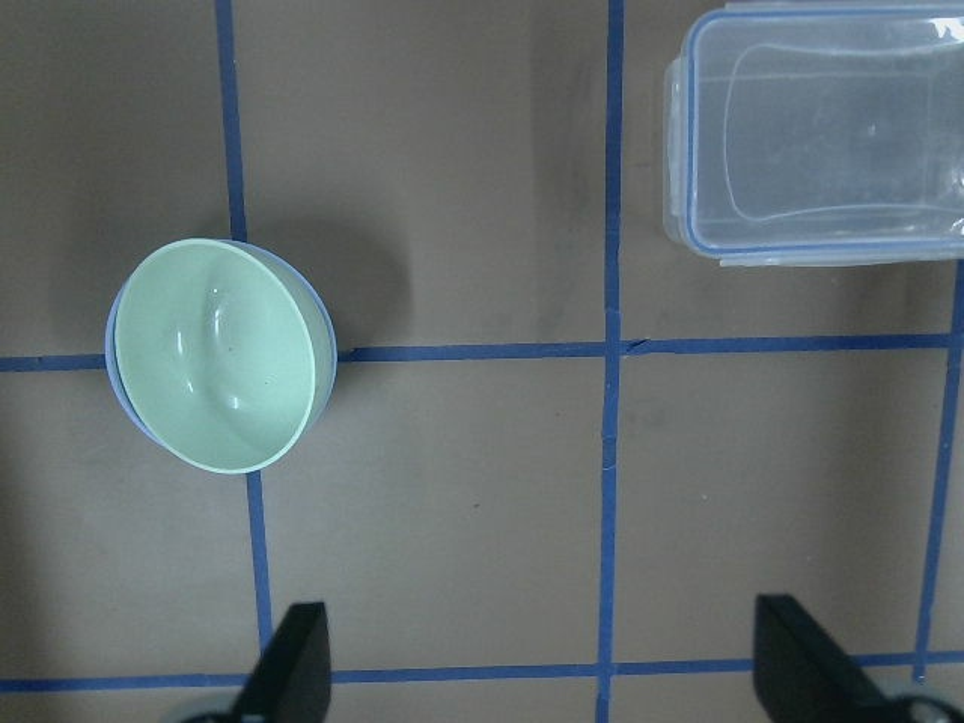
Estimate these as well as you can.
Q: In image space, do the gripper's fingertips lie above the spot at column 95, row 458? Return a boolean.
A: False
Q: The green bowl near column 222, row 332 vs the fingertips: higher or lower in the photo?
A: Higher
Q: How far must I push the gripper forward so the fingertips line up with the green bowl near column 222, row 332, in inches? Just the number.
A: 11.9
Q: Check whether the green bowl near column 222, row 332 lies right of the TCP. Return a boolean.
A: False
